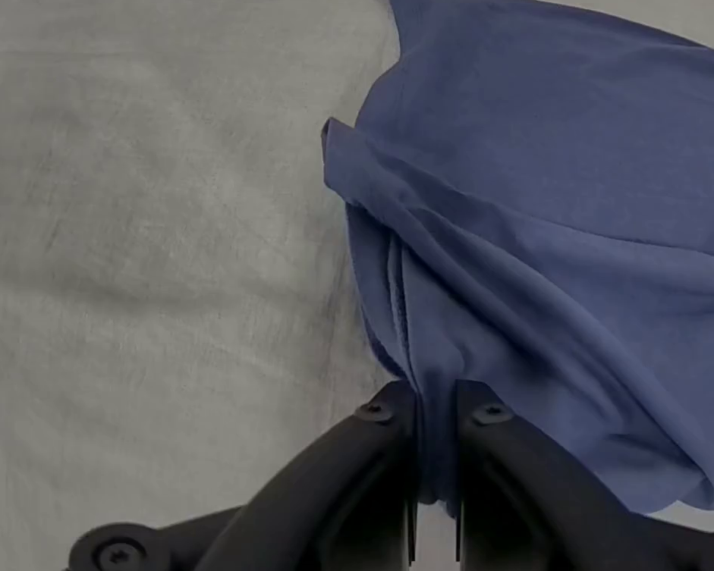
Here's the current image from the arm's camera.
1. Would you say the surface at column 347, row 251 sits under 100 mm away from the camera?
No
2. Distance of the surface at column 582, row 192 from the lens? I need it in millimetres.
About 190 mm
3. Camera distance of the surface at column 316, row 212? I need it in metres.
About 0.201 m
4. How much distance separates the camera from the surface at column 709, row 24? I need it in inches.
About 9.9 in
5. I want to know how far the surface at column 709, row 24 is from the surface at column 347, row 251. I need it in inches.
About 15.7 in
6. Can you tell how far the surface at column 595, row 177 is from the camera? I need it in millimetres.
About 192 mm
